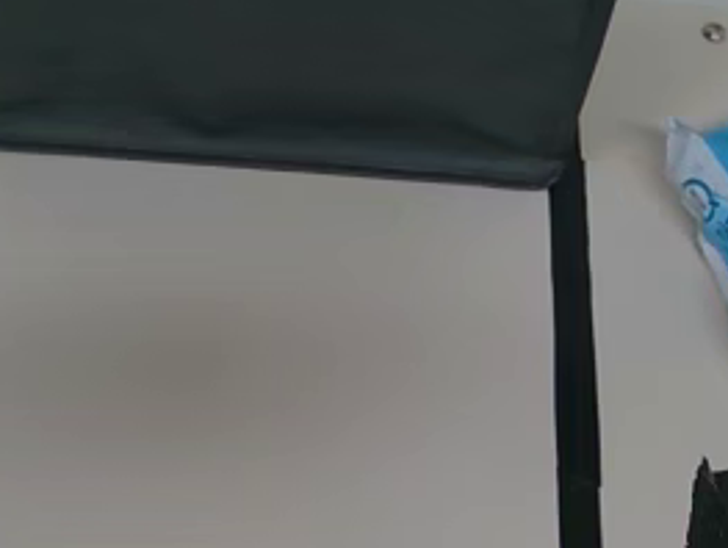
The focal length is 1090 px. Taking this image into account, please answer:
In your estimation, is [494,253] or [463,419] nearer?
[463,419]

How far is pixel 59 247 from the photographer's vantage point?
512mm

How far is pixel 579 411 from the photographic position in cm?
48.0

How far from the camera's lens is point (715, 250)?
52.0cm

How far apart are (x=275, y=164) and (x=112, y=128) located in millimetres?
78

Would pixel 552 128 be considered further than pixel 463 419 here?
Yes

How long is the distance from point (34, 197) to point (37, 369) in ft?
0.303

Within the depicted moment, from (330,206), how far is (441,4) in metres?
0.117

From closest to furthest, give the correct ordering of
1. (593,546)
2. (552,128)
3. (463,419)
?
(593,546)
(463,419)
(552,128)

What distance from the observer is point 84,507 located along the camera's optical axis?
17.44 inches

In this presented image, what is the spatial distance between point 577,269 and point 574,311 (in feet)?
0.077

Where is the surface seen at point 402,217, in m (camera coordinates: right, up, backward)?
(0.019, 0.026, -0.531)

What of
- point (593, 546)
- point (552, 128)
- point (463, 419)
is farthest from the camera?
point (552, 128)

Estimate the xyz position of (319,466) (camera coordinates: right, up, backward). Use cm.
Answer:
(-1.9, -8.2, -45.9)

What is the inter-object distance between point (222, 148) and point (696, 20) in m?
0.274

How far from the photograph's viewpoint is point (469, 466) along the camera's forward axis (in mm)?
462

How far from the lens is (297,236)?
0.522 metres

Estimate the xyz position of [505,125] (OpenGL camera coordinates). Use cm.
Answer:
(6.6, 6.7, -51.8)

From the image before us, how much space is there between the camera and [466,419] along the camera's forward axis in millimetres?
474

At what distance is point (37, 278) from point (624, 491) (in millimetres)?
279

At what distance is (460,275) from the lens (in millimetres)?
515

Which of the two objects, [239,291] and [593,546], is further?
[239,291]

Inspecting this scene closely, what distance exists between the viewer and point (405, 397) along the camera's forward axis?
479mm
